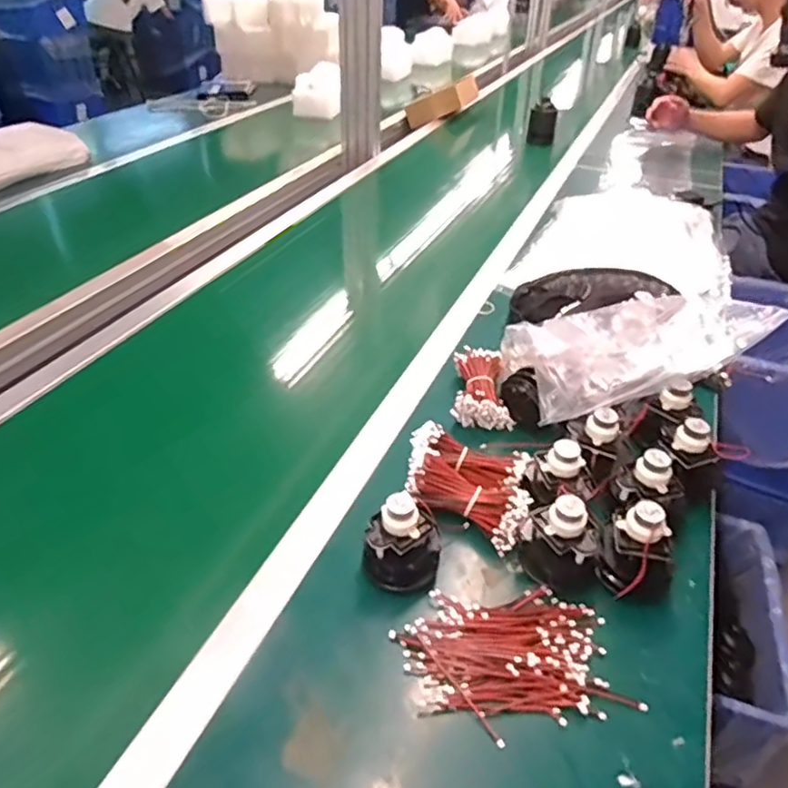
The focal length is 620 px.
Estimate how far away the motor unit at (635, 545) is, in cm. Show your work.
Endpoints: (638, 500), (638, 602)
True size ≈ 9.0 cm
Size in pixels = 602 - 500 = 102 px
Depth = focal length × true size / size in pixels = 620 × 9.0 / 102 = 54.7 cm
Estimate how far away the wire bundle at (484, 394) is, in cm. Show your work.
Endpoints: (483, 349), (484, 430)
True size ≈ 10.0 cm
Size in pixels = √((484 - 483)² + (430 - 349)²) = 81 px
Depth = focal length × true size / size in pixels = 620 × 10.0 / 81 = 76.5 cm
